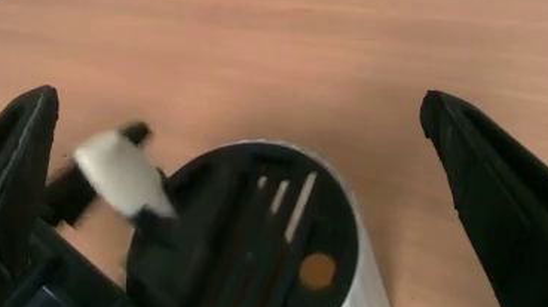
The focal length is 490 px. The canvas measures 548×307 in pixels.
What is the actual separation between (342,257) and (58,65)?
728 mm

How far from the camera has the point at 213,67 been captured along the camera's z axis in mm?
717

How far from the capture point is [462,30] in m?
0.627

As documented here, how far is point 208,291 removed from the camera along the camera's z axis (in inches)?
11.71

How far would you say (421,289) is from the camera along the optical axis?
472mm

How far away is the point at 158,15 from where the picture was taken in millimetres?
823

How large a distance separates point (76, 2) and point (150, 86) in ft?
1.136

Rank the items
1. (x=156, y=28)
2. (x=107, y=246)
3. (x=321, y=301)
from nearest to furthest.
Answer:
1. (x=321, y=301)
2. (x=107, y=246)
3. (x=156, y=28)

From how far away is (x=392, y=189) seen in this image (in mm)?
533

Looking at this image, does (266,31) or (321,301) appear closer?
(321,301)

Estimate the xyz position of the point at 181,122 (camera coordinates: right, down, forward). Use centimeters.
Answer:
(-13.1, -4.5, 67.1)

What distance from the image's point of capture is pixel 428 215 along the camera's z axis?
0.510 metres

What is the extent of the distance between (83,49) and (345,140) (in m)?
0.526

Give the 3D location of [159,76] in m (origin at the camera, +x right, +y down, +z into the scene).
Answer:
(-0.181, -0.122, 0.740)

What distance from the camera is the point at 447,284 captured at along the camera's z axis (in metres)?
0.470

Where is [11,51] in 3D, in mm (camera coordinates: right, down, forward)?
(-535, -208, 910)

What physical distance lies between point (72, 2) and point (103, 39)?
0.172 m

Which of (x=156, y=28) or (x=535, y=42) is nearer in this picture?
(x=535, y=42)

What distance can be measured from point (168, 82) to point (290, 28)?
0.201 metres

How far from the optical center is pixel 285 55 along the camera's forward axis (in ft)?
2.261

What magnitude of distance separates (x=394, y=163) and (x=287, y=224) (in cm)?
27.1

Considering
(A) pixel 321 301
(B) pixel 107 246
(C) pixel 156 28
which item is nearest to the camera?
(A) pixel 321 301

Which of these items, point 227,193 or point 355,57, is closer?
point 227,193
